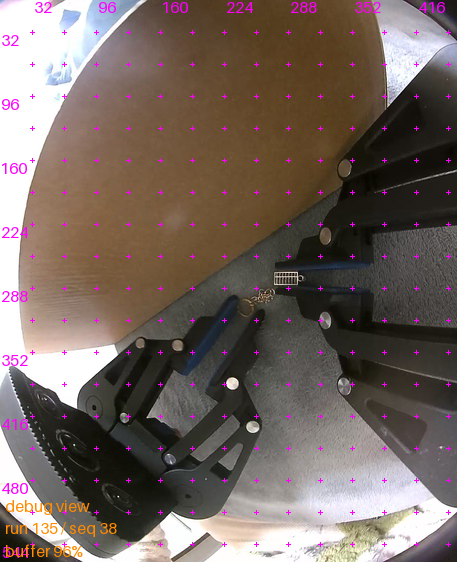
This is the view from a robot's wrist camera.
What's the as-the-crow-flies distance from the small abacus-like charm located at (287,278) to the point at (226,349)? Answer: Roughly 6.7 centimetres.
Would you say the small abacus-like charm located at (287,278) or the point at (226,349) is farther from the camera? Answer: The point at (226,349).
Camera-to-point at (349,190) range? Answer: Roughly 6.7 centimetres.
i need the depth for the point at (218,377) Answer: Roughly 10.9 centimetres.
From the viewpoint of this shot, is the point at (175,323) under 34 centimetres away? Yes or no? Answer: Yes.
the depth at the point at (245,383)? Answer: Roughly 13.2 centimetres.
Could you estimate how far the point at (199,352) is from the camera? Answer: Roughly 12.3 centimetres.
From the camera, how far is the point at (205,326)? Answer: Roughly 13.0 centimetres.
